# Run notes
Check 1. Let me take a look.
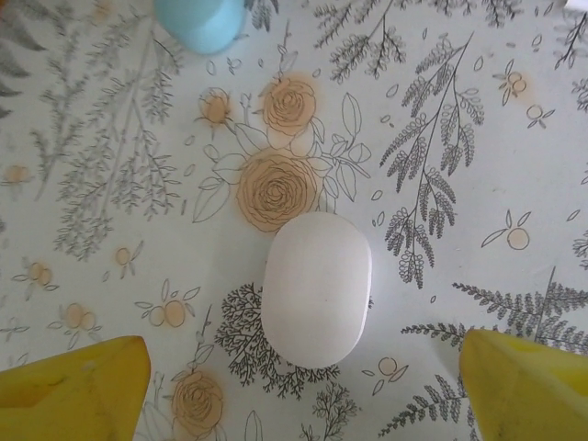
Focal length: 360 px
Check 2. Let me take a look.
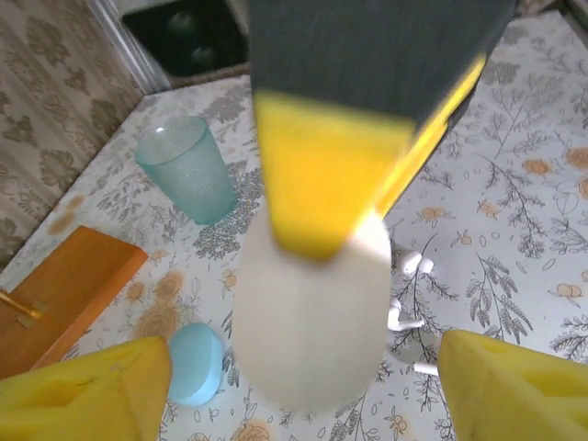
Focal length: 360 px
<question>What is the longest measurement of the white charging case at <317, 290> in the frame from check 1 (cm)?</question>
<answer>5.8 cm</answer>
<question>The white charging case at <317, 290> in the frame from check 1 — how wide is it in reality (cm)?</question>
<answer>4.0 cm</answer>
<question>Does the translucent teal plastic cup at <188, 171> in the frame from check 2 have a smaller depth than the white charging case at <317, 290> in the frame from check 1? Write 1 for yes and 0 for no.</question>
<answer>0</answer>
